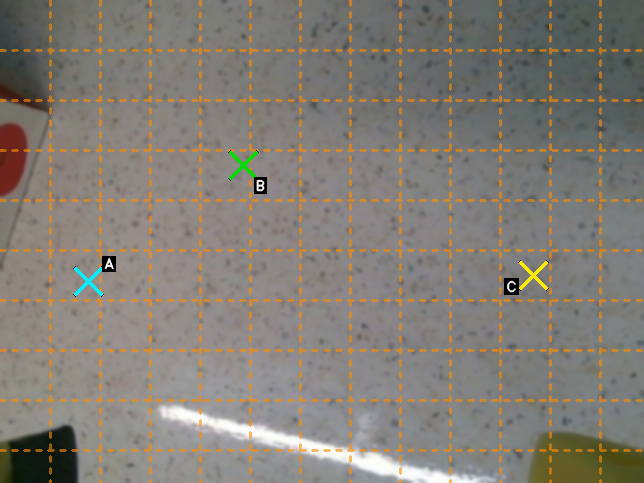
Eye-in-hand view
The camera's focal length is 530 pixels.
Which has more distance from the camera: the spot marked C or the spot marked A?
the spot marked A
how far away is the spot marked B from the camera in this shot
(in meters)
0.247 m
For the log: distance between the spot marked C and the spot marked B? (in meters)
0.134 m
